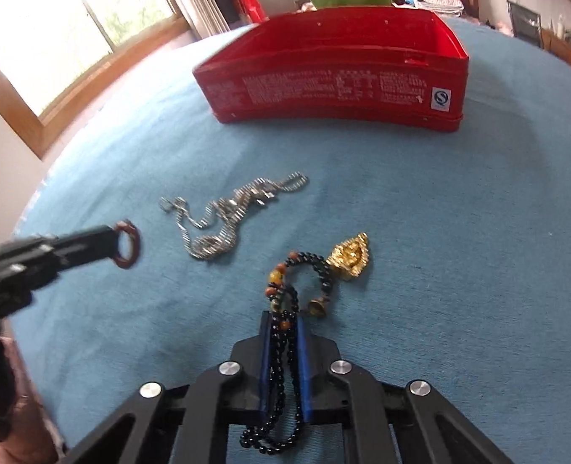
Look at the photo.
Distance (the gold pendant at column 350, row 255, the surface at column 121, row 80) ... 1.77 metres
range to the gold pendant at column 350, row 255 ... 0.14 metres
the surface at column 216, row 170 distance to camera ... 0.21 metres
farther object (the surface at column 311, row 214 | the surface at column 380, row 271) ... The surface at column 311, row 214
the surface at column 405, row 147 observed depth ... 0.17 metres
